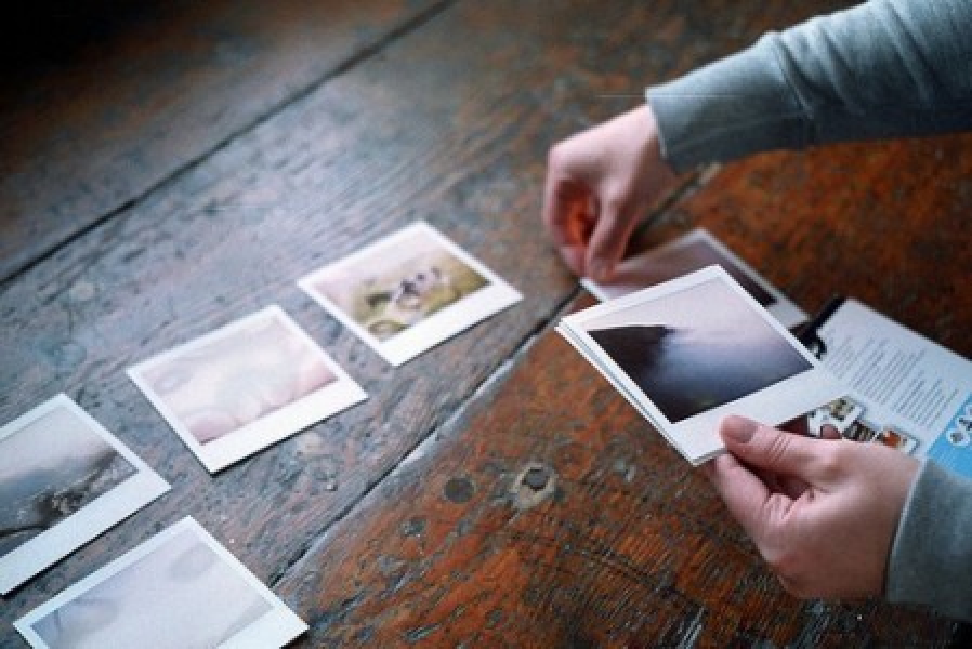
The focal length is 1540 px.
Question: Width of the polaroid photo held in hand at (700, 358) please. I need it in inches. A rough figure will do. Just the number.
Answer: 3

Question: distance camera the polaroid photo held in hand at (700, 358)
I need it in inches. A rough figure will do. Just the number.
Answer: 28

